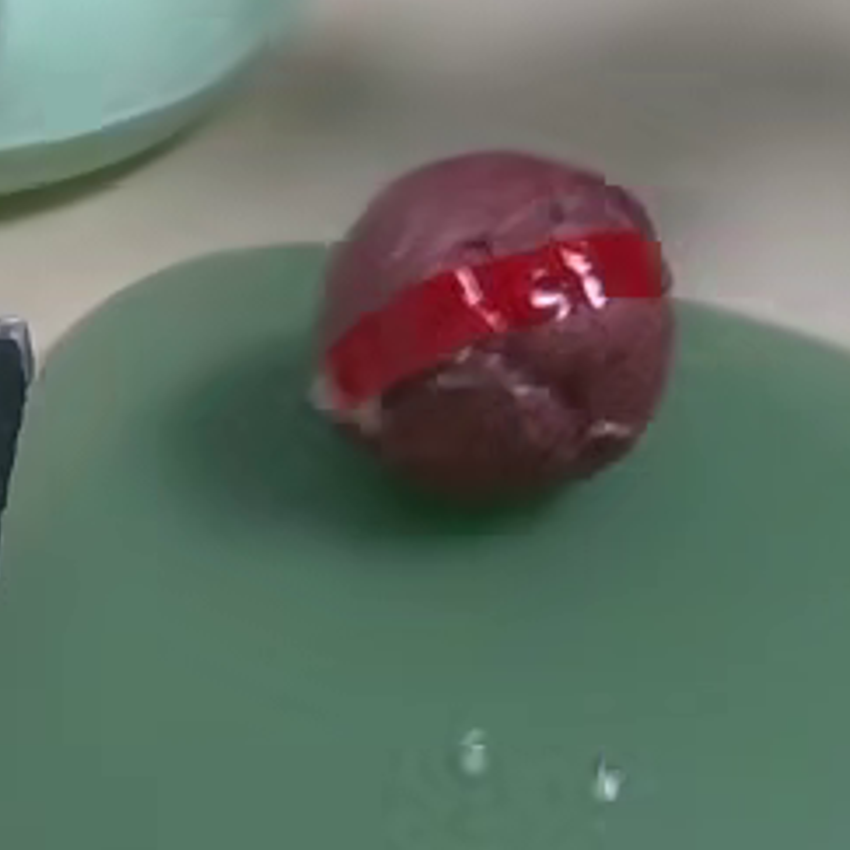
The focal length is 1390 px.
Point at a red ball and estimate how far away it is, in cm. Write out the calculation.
Pixel: (526, 407)
Edge pixels: (320, 327), (673, 327)
Apparent span = 673 - 320 = 353 px
True span ≈ 5.6 cm
Distance = focal length · true span / apparent span = 1390 · 5.6 / 353 = 22.1 cm
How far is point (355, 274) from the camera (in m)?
0.216
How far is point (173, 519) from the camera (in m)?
0.228
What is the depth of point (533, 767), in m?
0.197
